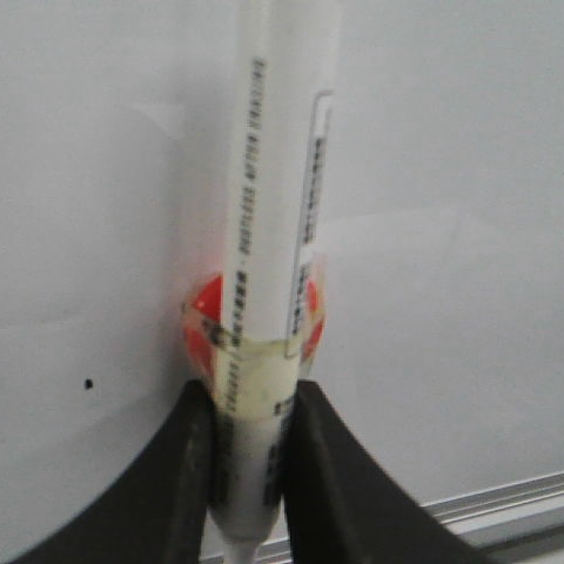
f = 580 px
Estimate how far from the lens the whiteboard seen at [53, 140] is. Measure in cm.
9.9

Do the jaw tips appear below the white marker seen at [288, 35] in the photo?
yes

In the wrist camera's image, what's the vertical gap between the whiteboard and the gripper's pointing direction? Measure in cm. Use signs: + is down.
-5.6

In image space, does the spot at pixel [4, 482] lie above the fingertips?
no

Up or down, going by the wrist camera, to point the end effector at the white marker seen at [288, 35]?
up

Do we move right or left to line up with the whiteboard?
left

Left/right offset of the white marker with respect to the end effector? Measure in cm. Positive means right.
+0.5

